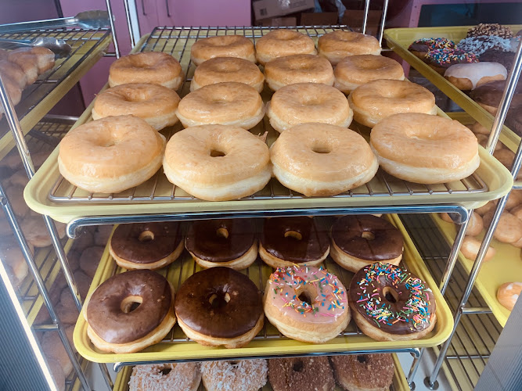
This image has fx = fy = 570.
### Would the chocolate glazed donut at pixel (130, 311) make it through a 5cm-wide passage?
No

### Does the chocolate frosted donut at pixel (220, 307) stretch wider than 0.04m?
Yes

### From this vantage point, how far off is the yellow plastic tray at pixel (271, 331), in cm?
59.2cm

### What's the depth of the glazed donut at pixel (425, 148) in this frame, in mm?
526mm

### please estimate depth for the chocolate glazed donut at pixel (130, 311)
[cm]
59.9cm

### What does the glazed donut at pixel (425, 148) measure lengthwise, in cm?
10.3cm

